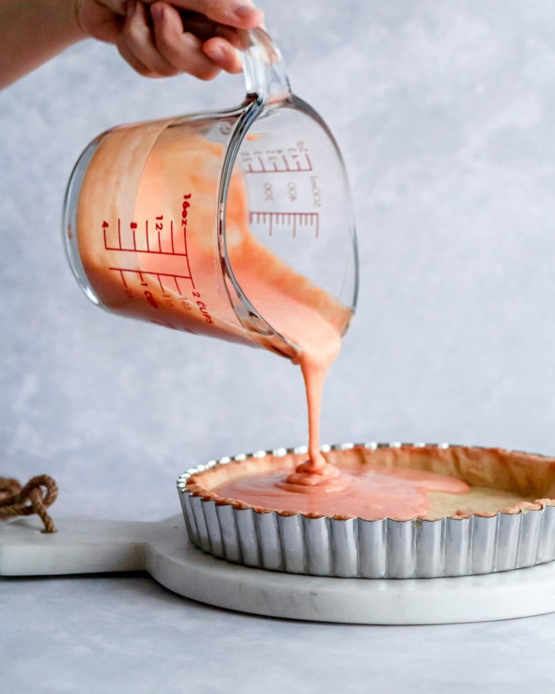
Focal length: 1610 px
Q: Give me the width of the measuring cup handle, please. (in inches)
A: Around 0.8 inches.
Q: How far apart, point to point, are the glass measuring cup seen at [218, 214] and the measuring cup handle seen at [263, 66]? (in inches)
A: Around 3.2 inches.
